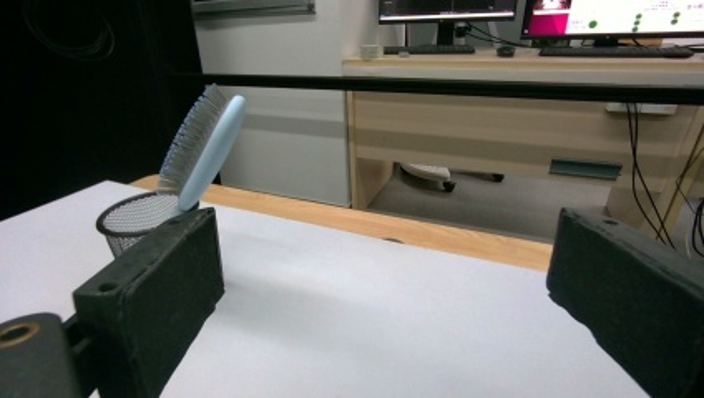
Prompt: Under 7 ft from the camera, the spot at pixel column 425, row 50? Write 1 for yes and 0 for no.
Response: 1

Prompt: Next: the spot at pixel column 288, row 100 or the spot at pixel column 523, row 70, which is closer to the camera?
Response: The spot at pixel column 523, row 70.

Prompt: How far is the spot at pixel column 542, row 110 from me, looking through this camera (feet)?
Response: 4 ft.

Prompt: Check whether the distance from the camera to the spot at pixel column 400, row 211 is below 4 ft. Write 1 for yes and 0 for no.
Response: 0

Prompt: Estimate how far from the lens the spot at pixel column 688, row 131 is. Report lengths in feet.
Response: 3 ft.

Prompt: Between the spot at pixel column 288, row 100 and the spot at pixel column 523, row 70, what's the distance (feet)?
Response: 3 ft.

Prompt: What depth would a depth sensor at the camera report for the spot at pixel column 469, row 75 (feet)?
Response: 4 ft.

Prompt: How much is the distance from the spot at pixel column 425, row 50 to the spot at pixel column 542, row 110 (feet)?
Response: 2 ft.

